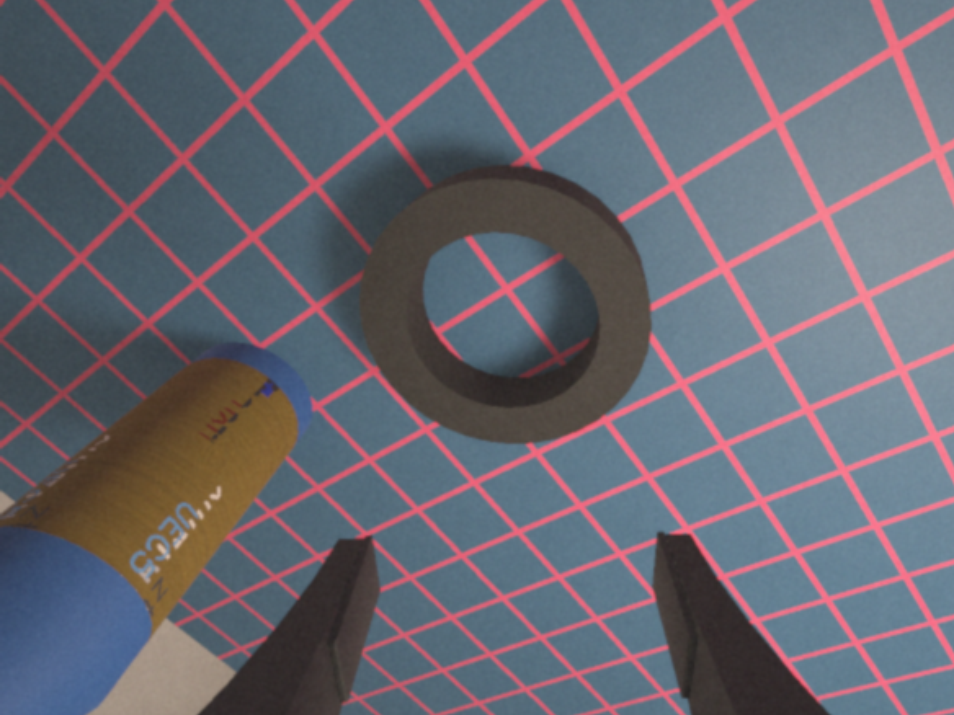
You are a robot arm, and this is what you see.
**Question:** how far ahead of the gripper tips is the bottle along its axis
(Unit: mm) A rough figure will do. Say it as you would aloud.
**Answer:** fifty millimetres

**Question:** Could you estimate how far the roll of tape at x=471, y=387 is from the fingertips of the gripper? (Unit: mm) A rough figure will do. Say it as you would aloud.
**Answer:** one hundred twenty-seven millimetres

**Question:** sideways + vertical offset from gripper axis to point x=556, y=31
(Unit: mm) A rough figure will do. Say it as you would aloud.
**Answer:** right: thirteen millimetres / up: one hundred thirteen millimetres

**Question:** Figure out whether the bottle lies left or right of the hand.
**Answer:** left

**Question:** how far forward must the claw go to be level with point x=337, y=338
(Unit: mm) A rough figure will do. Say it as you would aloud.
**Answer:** one hundred forty-six millimetres

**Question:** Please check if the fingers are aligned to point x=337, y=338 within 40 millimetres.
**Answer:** no

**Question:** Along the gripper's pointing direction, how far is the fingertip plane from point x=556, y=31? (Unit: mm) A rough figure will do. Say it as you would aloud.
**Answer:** one hundred twenty-two millimetres

